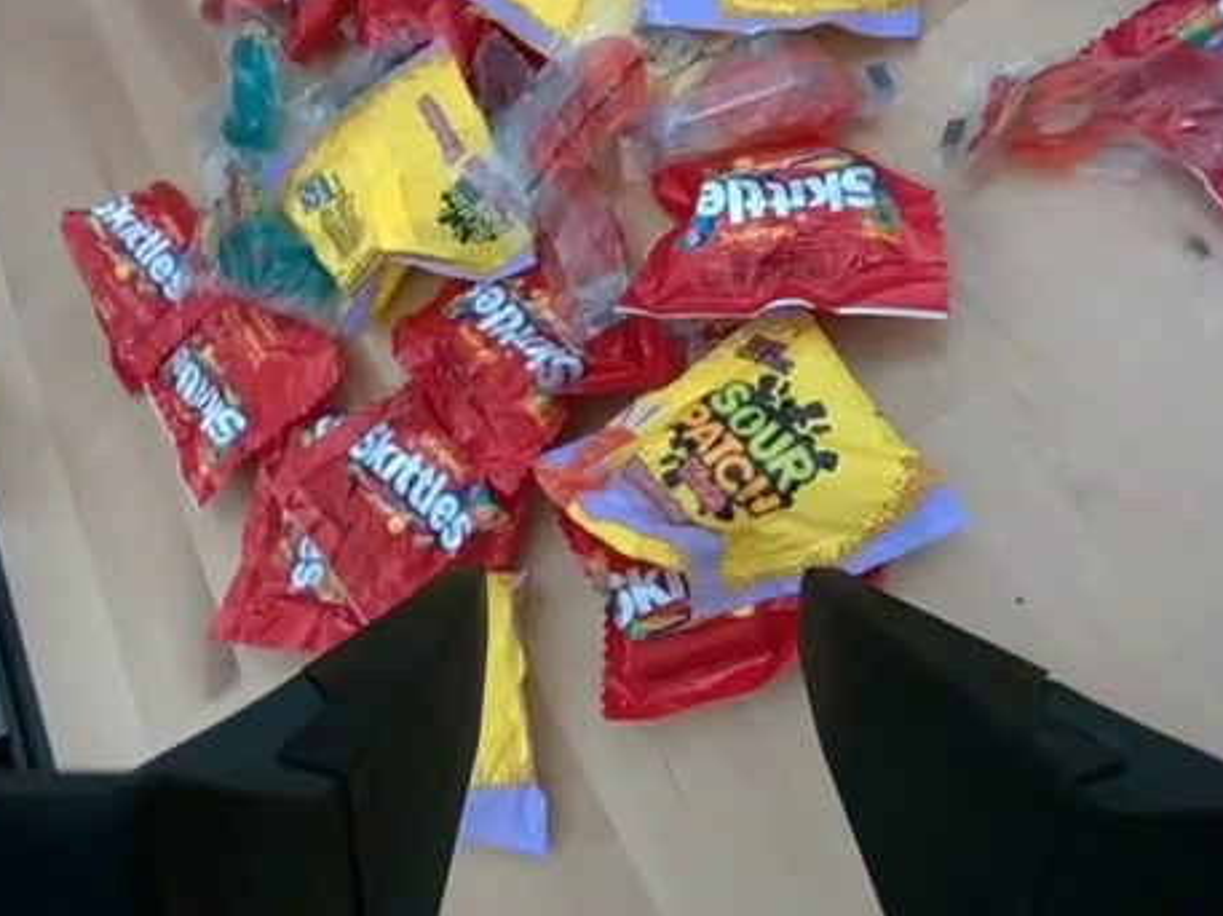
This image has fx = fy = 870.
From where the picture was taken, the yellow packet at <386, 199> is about 10.7 inches away.
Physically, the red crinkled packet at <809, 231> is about 2.8 inches in length.
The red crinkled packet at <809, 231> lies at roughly 8.7 inches from the camera.
